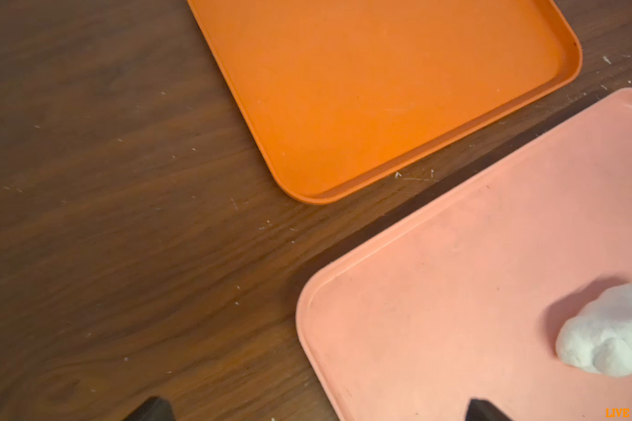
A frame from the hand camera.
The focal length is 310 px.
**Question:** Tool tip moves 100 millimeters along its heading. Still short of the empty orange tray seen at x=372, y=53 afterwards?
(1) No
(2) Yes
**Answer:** 2

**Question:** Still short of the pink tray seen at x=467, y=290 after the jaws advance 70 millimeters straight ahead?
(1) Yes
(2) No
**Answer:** 1

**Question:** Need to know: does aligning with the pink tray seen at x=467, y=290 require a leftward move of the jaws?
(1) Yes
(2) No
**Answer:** 2

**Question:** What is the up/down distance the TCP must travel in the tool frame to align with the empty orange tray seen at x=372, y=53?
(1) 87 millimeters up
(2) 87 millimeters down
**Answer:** 1

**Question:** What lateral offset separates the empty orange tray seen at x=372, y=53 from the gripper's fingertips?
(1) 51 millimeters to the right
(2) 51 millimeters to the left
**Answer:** 1

